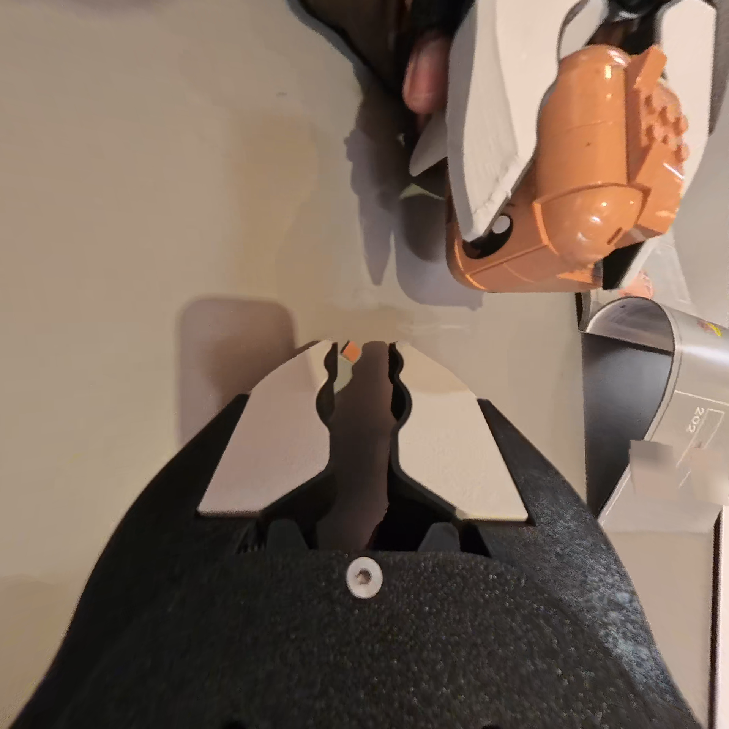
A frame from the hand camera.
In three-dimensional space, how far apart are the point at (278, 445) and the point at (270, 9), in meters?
Roughly 0.240 meters.
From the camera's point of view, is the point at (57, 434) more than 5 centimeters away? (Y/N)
Y.
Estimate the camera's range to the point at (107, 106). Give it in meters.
Roughly 0.133 meters.
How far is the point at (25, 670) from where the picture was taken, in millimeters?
Roughly 96 millimeters.
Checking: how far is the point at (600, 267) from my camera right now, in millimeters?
Roughly 116 millimeters.
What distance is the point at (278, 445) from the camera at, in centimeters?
Roughly 7.8 centimeters.
